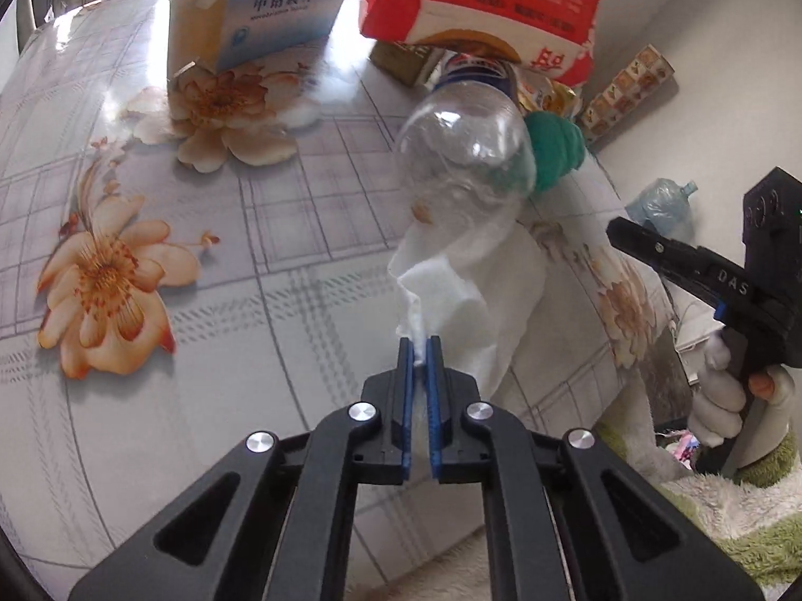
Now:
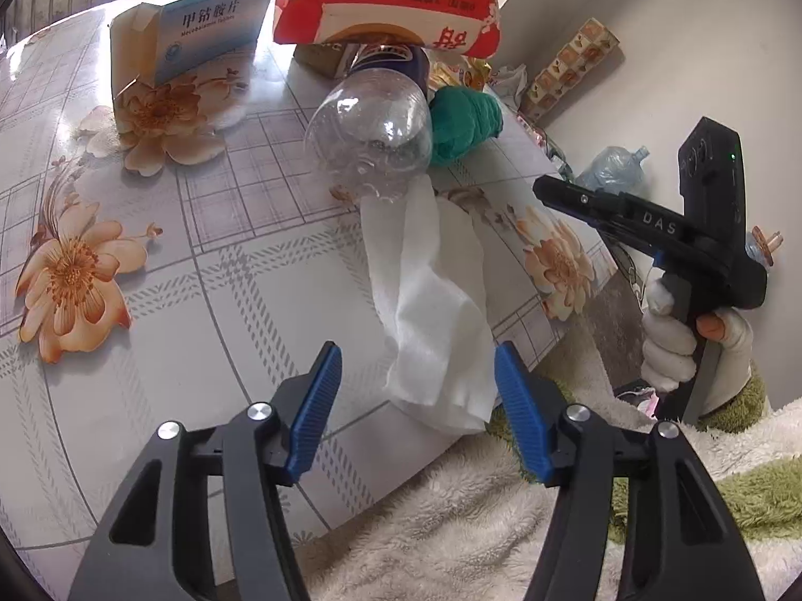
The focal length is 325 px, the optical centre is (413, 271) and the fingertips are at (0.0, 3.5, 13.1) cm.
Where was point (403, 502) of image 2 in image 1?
[464, 552]
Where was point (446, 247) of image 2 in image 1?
[530, 286]
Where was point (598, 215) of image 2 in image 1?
[674, 268]
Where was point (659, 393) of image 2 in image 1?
[703, 446]
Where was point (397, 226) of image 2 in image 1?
[485, 260]
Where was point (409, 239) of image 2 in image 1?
[495, 275]
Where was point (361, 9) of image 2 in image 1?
[462, 13]
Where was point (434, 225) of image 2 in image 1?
[519, 261]
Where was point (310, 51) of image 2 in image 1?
[389, 54]
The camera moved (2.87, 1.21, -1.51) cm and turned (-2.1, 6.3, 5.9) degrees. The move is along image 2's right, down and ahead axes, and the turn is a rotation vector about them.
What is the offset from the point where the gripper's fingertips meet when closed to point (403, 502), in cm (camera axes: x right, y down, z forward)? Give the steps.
Match in image 1: (464, 552)
Lens distortion: too large to triangulate
Estimated depth ≈ 13.1 cm
Right of the camera ≈ -0.5 cm
Down from the camera ≈ 11.5 cm
From the fingertips = (right, down, depth) - fingertips = (-0.5, 11.5, 13.1) - (0.0, 3.5, 13.1) = (-0.5, 8.0, 0.0) cm
Would closing now pinch that exact spot? no
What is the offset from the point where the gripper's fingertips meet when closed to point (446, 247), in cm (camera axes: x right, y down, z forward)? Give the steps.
Match in image 1: (530, 286)
Lens distortion: too large to triangulate
Estimated depth ≈ 20.0 cm
Right of the camera = (x - centre x) × depth / focal length = (446 - 413) × 20.0 / 325 = 2.0 cm
Down from the camera = (y - centre y) × depth / focal length = (247 - 271) × 20.0 / 325 = -1.5 cm
From the fingertips = (right, down, depth) - fingertips = (2.0, -1.5, 20.0) - (0.0, 3.5, 13.1) = (2.0, -5.0, 6.9) cm
Would closing now pinch that exact spot? no
